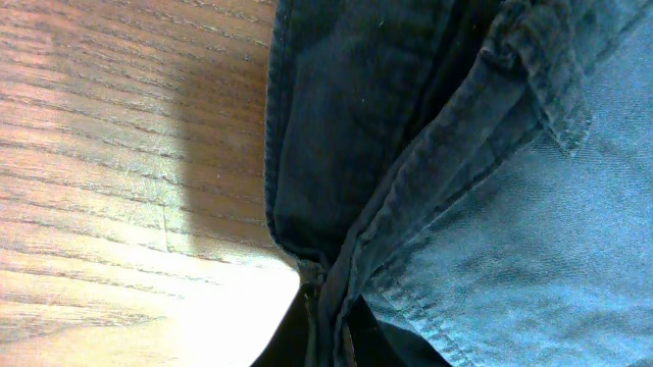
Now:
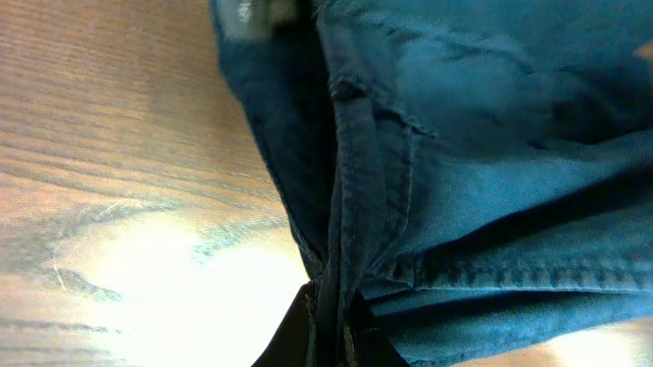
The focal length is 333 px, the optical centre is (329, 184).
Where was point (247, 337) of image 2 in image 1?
out of view
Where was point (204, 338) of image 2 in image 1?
out of view
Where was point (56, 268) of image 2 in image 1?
out of view
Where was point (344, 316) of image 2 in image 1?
on the gripper
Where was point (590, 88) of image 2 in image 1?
out of view
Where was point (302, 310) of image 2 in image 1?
on the gripper
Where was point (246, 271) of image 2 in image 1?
out of view
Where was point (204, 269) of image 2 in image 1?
out of view
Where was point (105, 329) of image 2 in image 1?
out of view
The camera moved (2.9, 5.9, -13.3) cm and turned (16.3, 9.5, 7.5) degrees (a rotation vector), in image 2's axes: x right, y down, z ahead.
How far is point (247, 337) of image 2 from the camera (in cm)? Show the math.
Same point in image 1: out of view, so can't triangulate
Depth ~ 22.5 cm
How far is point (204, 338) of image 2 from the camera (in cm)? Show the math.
Same point in image 1: out of view, so can't triangulate
Depth ~ 21.7 cm
